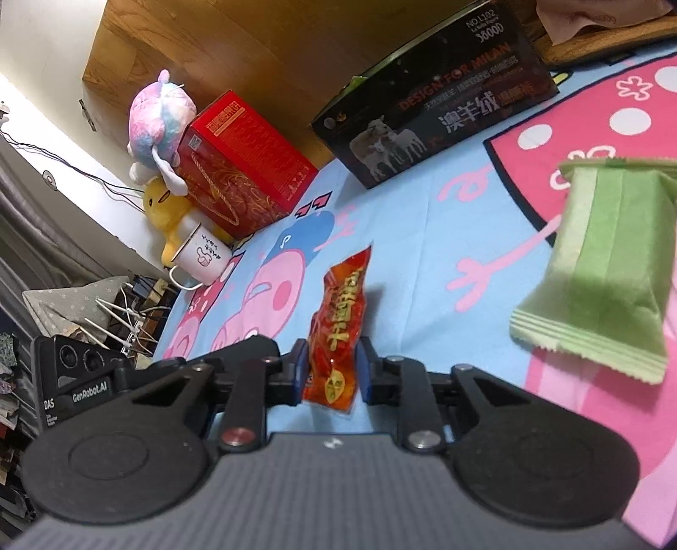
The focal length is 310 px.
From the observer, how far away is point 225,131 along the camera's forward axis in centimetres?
38.8

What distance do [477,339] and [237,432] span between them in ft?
0.326

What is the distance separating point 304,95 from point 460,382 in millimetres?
447

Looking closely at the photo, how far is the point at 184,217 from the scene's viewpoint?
549mm

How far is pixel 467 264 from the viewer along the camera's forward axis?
14.5 cm

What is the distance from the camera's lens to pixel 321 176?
1.437 ft

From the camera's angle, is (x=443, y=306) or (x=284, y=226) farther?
(x=284, y=226)

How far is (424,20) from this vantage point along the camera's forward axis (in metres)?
0.271

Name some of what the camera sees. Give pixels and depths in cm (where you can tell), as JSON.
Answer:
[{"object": "matte pale-green wafer packet", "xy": [609, 270]}, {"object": "red gift box", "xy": [240, 165], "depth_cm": 40.0}, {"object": "black cardboard box", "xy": [440, 101], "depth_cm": 20.0}, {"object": "white enamel mug", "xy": [203, 258], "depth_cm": 50.7}, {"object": "red snack packet", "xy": [336, 334], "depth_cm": 13.9}, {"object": "cartoon-print bedsheet", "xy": [423, 236], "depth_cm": 18.5}]

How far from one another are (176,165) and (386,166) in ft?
1.176

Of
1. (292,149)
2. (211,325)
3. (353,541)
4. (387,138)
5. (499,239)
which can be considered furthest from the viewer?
(292,149)

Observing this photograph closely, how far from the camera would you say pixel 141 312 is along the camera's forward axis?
782 mm

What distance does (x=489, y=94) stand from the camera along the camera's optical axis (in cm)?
18.1

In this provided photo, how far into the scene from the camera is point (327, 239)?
0.283 meters

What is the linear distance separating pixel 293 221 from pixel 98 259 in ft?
3.096

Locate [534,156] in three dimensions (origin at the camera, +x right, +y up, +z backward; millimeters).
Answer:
(118, 67, -146)

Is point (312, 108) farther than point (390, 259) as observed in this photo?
Yes

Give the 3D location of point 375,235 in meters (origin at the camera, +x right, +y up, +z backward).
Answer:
(0.033, 0.026, -0.226)
